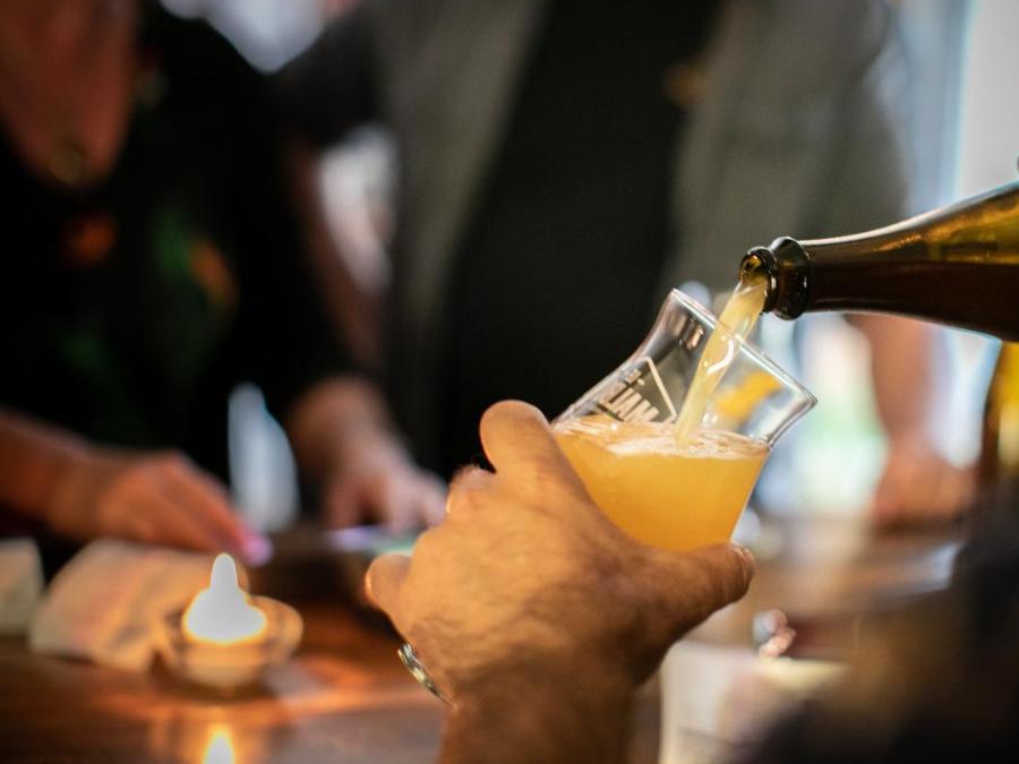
How far is the paper on table seen at x=114, y=602 away from the lit candle seen at x=223, y=609?
Answer: 9.1 centimetres
Can I get the width of the lit candle seen at x=223, y=609?
Answer: 4.5 centimetres
Whats the length of the candle holder
Answer: 7.9 centimetres
